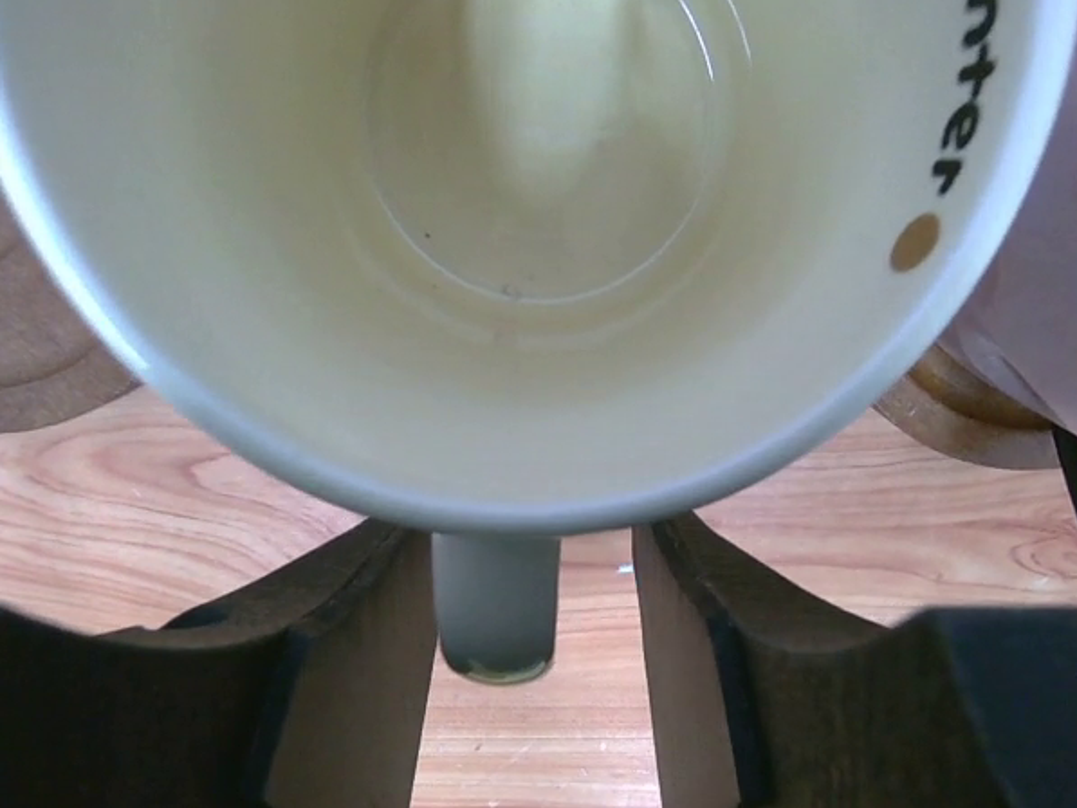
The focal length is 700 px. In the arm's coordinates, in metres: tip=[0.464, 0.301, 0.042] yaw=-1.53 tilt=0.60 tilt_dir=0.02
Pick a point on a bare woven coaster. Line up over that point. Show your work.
Bare woven coaster: at (58, 372)
Where the gripper would land: (541, 491)
Error right in the image ≈ -0.103 m
Error up in the image ≈ 0.024 m
Image right, in the arm's axes = (cos(yaw), sin(yaw)) = (cos(-1.53), sin(-1.53)) = (0.041, -0.999)
Image up, in the arm's axes = (-sin(yaw), cos(yaw)) = (0.999, 0.041)
Move = error right × image right + error up × image up = -0.103 × (0.041, -0.999) + 0.024 × (0.999, 0.041) = (0.020, 0.104) m
Goal = tip + move = (0.464, 0.301) + (0.020, 0.104) = (0.484, 0.405) m
Distance to move = √(0.020² + 0.104²) = 0.106 m
Lined up already (within 0.02 m)? 0.106 ≥ 0.02, so no
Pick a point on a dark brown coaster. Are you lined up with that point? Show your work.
Dark brown coaster: at (951, 412)
Where the gripper would land: (541, 491)
Error right in the image ≈ 0.092 m
Error up in the image ≈ 0.014 m
Image right, in the arm's axes = (cos(yaw), sin(yaw)) = (cos(-1.53), sin(-1.53)) = (0.041, -0.999)
Image up, in the arm's axes = (-sin(yaw), cos(yaw)) = (0.999, 0.041)
Move = error right × image right + error up × image up = 0.092 × (0.041, -0.999) + 0.014 × (0.999, 0.041) = (0.018, -0.091) m
Goal = tip + move = (0.464, 0.301) + (0.018, -0.091) = (0.482, 0.210) m
Distance to move = √(0.018² + (-0.091)²) = 0.093 m
Lined up (within 0.02 m)? 0.093 ≥ 0.02, so no
